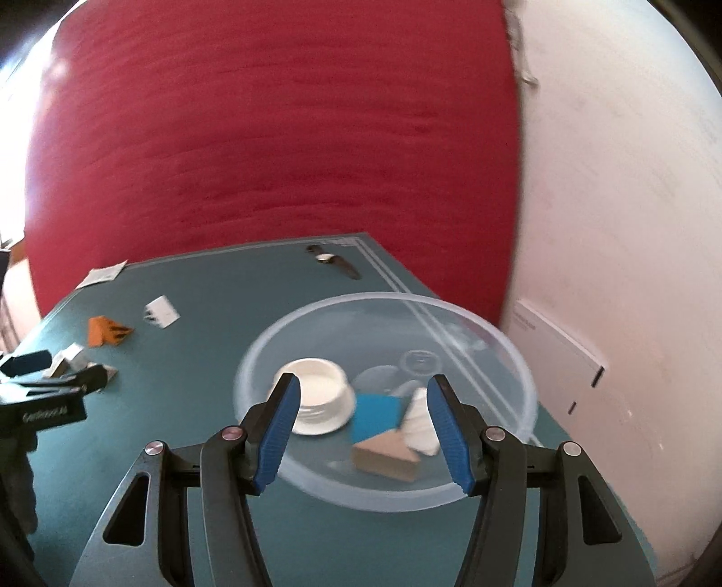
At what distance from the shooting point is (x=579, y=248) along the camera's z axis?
551 millimetres

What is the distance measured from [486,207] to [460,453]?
2.582 feet

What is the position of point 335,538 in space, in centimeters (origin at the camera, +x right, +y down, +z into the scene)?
(-1.5, 12.7, 11.3)

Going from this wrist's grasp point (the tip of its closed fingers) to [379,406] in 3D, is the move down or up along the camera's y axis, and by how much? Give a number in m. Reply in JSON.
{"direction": "down", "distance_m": 0.029}

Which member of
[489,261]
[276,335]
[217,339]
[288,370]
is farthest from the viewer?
[489,261]

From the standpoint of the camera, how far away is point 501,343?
221mm

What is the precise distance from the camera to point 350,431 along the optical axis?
182mm

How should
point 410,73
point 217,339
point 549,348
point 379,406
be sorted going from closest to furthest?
1. point 379,406
2. point 217,339
3. point 410,73
4. point 549,348

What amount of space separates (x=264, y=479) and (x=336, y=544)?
91mm

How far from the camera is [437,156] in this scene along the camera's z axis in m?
0.618

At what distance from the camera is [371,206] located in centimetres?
64.2

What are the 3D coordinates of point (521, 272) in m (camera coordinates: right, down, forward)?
(0.513, -0.109, 0.792)

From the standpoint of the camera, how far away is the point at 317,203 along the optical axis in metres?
0.613

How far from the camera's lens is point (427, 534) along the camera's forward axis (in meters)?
0.114

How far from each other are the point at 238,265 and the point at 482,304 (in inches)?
28.54

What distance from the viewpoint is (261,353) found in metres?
0.209

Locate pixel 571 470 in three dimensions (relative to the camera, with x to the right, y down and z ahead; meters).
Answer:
(0.058, 0.045, 0.050)

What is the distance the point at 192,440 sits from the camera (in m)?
0.161

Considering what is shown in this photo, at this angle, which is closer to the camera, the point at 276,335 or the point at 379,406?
the point at 379,406

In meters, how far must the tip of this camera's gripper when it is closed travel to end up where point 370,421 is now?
0.057

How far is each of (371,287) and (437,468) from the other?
27.2 centimetres

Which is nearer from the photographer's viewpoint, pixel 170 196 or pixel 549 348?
pixel 170 196

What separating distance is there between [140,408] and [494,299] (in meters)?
0.943

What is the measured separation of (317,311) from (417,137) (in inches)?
21.86

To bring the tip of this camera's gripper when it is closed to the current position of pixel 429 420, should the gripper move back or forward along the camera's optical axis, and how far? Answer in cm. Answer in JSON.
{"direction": "forward", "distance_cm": 4.1}

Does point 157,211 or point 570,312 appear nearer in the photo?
point 157,211

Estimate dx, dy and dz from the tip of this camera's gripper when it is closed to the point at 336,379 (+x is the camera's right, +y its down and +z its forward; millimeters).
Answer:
(-20, 16, 65)
